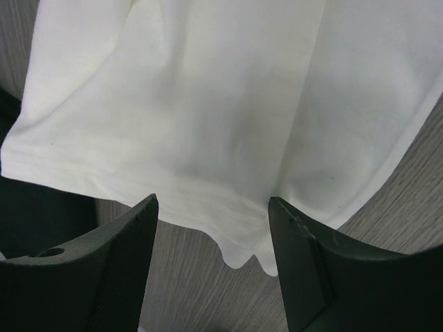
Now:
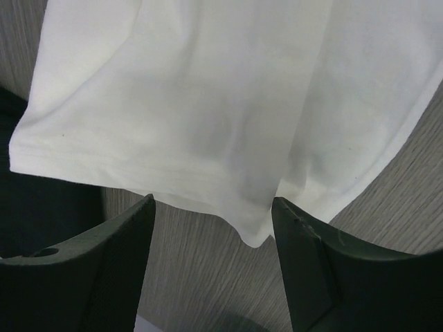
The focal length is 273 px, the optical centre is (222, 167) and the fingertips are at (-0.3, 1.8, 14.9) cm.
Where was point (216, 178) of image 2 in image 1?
[203, 194]
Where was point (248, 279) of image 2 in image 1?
[234, 296]
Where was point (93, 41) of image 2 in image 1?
[81, 53]
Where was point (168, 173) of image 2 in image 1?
[152, 188]
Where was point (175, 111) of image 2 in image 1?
[160, 127]
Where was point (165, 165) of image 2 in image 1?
[150, 180]
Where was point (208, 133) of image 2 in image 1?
[192, 151]
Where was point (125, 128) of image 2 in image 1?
[112, 141]
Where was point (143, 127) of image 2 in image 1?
[129, 141]
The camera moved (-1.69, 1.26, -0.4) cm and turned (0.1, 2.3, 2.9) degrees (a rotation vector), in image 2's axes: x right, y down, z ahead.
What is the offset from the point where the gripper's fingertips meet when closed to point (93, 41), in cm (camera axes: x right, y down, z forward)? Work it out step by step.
In image 1: (81, 53)
Lens distortion: small
Corrected for the turn = (81, 53) rotated by (-0.1, -2.3, -2.9) degrees = (61, 59)
Disparity in x = 61 − 93 = -32 px
Pixels from centre = 61 − 222 = -161 px
Depth = (focal length × move right − pixels from centre × move ahead) / disparity = (273 × (-1.69) − (-161) × (-0.4)) / (-32) = (-461.37 − 64.4) / (-32) = -525.77 / (-32) = 16.4 cm
Right of the camera = (x − centre x) × depth / focal length = (93 − 222) × 16.4 / 273 = -7.7 cm
Down from the camera = (y − centre y) × depth / focal length = (41 − 167) × 16.4 / 273 = -7.6 cm
From the fingertips = (right, down, depth) − fingertips = (-7.7, -7.6, 16.4) − (-0.3, 1.8, 14.9) = (-7.4, -9.4, 1.5) cm
Would the fingertips close on that exact spot? no
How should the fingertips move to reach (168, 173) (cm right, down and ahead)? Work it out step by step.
In image 1: (152, 188)
Lens distortion: small
Corrected for the turn = (152, 188) rotated by (-0.1, -2.3, -2.9) degrees = (141, 193)
Disparity in x = 141 − 168 = -27 px
Pixels from centre = 141 − 222 = -81 px
Depth = (focal length × move right − pixels from centre × move ahead) / disparity = (273 × (-1.69) − (-81) × (-0.4)) / (-27) = (-461.37 − 32.4) / (-27) = -493.77 / (-27) = 18.3 cm
Right of the camera = (x − centre x) × depth / focal length = (168 − 222) × 18.3 / 273 = -3.6 cm
Down from the camera = (y − centre y) × depth / focal length = (173 − 167) × 18.3 / 273 = 0.4 cm
From the fingertips = (right, down, depth) − fingertips = (-3.6, 0.4, 18.3) − (-0.3, 1.8, 14.9) = (-3.3, -1.4, 3.4) cm
Would the fingertips close on that exact spot? no
